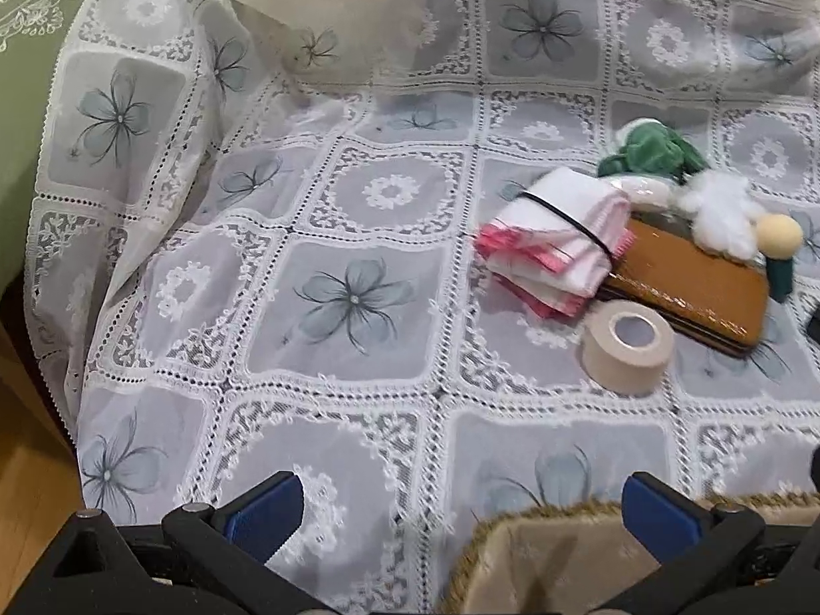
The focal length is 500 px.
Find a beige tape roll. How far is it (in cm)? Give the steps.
Location: (628, 347)
Endpoints: (580, 335), (671, 360)
Span in pixels = sqrt((671 - 580)**2 + (360 - 335)**2) = 94 px
Actual span ~ 4.9 cm
Depth = focal length * actual span / span in pixels = 500 * 4.9 / 94 = 26.1 cm
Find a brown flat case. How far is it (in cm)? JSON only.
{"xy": [694, 287], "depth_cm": 27.9}
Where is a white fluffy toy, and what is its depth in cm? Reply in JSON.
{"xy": [724, 214], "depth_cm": 30.2}
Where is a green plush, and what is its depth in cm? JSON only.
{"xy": [651, 151], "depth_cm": 34.5}
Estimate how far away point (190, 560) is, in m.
0.07
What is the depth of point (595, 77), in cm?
40.6
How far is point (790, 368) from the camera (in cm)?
26.3
